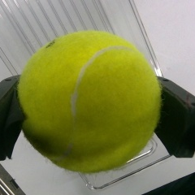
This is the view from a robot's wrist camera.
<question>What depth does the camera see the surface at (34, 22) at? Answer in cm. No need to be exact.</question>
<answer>The depth is 18 cm.</answer>
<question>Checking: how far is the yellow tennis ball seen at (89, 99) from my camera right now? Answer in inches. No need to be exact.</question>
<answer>About 3 in from the camera.</answer>
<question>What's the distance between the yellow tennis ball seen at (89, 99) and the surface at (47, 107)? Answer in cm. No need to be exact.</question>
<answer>Just about 2 cm.</answer>
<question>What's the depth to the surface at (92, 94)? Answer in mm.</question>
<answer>About 70 mm from the camera.</answer>
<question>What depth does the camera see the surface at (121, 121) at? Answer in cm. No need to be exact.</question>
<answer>7 cm, roughly.</answer>
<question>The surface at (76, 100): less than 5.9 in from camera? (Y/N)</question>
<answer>Y</answer>
